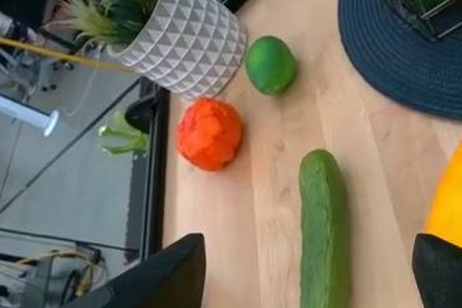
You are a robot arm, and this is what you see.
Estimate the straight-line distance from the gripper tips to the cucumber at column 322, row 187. 8.0 in
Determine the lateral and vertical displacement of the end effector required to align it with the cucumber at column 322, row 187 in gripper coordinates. 1.1 in right, 2.0 in down
